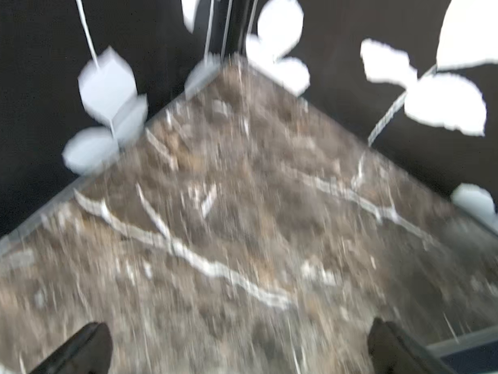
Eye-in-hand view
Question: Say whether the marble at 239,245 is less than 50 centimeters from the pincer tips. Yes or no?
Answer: Yes.

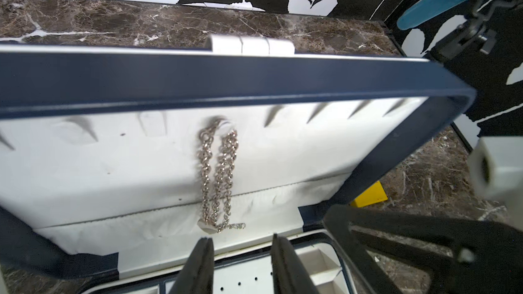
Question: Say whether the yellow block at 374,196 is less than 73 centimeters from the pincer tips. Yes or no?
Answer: Yes.

